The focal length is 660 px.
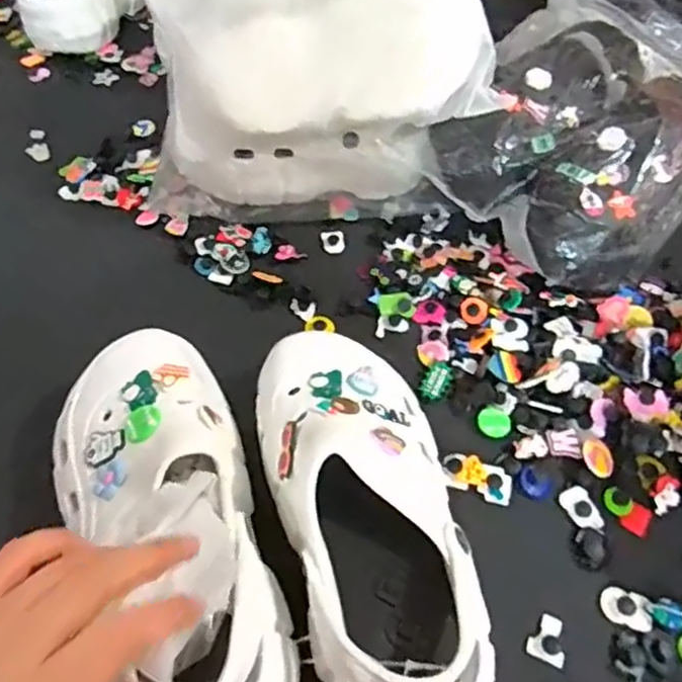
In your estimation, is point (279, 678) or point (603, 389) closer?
point (279, 678)

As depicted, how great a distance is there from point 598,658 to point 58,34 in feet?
2.663

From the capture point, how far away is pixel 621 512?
1.544 feet

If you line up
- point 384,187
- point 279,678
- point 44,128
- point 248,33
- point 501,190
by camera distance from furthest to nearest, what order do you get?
point 44,128 > point 384,187 > point 501,190 > point 248,33 > point 279,678

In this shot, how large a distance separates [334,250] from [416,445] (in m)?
0.246

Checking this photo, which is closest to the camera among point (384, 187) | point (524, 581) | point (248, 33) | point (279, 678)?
point (279, 678)

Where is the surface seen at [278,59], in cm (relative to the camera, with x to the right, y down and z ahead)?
(-5.0, -22.6, 51.2)

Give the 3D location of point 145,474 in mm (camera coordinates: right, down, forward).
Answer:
(-110, 73, 376)

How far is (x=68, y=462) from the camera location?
1.375 ft

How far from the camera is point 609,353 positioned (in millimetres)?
544

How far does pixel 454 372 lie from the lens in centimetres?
53.3

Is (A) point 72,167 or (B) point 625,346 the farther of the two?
(A) point 72,167

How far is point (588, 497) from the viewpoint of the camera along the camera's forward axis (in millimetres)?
474

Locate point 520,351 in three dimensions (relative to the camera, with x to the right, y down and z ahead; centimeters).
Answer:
(14.5, 0.7, 54.0)

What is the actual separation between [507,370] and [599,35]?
1.243 ft

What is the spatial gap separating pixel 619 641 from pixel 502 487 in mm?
113

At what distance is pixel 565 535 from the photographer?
0.466m

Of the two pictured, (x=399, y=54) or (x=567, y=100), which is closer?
(x=399, y=54)

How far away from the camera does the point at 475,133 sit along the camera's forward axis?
0.571m

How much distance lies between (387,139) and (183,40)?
191 mm

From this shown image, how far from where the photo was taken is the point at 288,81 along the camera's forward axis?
1.705 feet

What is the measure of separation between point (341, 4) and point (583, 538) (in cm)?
43.6

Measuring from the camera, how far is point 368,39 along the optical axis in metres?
0.521
